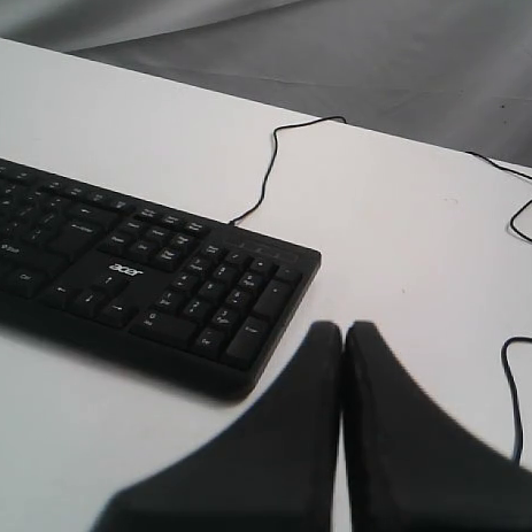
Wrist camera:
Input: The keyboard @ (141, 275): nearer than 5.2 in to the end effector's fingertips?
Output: nope
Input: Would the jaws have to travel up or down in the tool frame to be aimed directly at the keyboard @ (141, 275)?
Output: down
